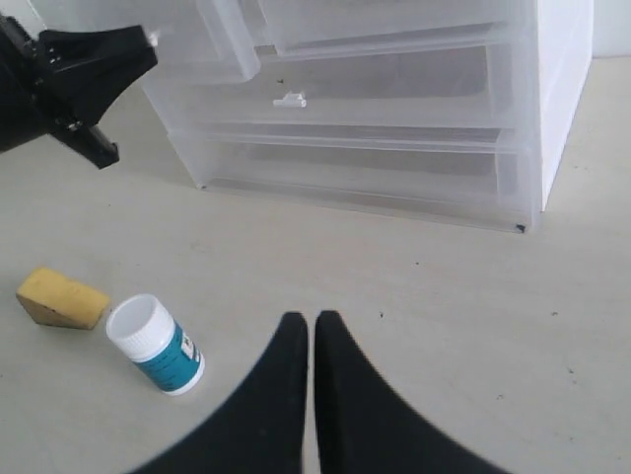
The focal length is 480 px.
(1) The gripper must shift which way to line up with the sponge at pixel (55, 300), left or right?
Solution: left
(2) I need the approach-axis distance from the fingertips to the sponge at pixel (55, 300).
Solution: approx. 274 millimetres
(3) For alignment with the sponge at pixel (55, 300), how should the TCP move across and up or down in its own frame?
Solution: left 220 millimetres, down 144 millimetres
